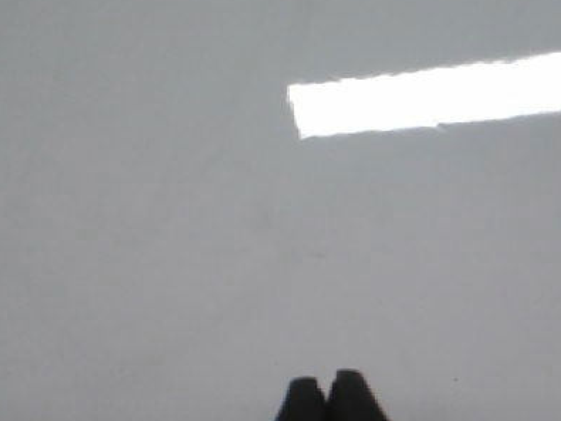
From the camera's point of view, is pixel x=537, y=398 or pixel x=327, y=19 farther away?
The farther one is pixel x=327, y=19.
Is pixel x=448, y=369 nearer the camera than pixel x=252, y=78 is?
Yes
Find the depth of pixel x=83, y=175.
Roughly 33.0 centimeters from the viewpoint.
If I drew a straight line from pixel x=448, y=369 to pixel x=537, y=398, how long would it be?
Estimated: 3.6 centimeters.
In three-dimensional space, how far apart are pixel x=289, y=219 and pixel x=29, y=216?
My estimate is 12.2 centimeters.
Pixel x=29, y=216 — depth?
Pixel x=29, y=216 sits about 33.0 centimeters away.
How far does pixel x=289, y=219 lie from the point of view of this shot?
Roughly 30.3 centimeters.
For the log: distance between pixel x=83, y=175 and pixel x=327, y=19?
Best guess: 13.4 centimeters.
